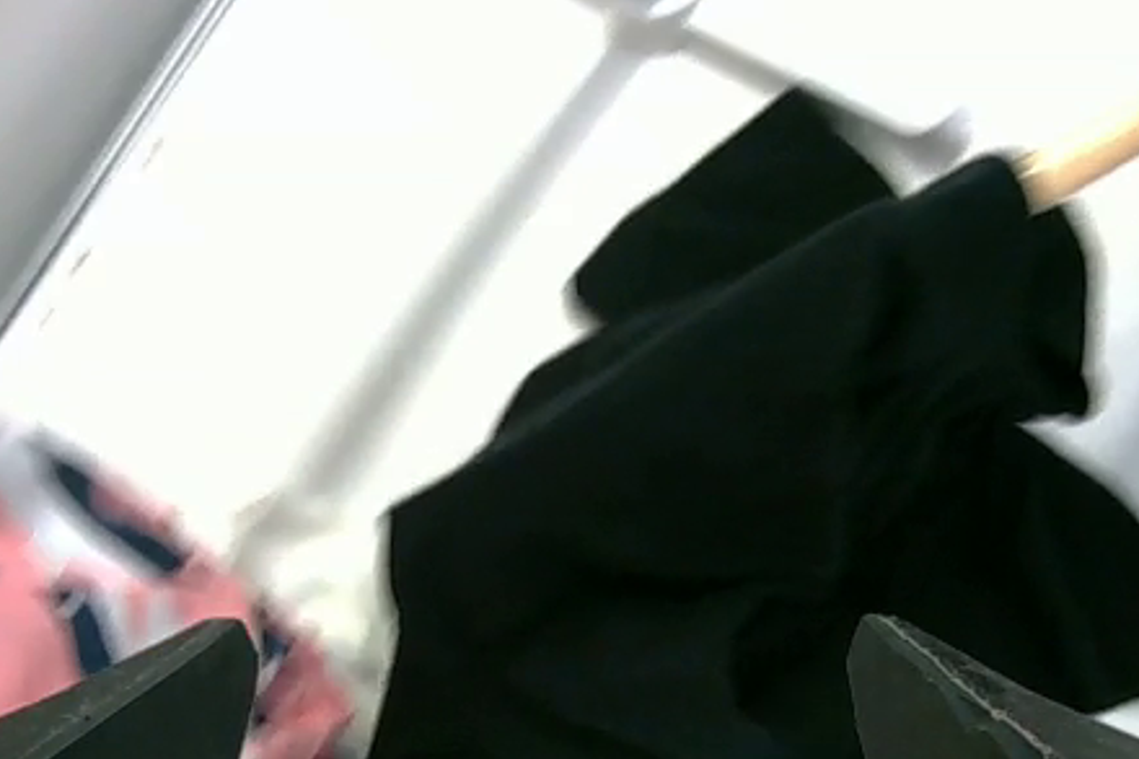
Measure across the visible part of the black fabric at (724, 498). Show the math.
True span: about 25.8 cm
Edge pixels: (400, 635), (1082, 348)
Apparent span = sqrt((1082 - 400)^2 + (635 - 348)^2) = 740 px
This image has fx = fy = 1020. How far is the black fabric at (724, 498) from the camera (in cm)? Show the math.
Depth = focal length * true span / apparent span = 1020 * 25.8 / 740 = 35.6 cm
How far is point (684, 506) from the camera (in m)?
0.342
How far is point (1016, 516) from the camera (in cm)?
46.0
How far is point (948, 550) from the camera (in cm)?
46.1
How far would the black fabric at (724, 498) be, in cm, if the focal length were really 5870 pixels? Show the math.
Depth = focal length * true span / apparent span = 5870 * 25.8 / 740 = 204.7 cm
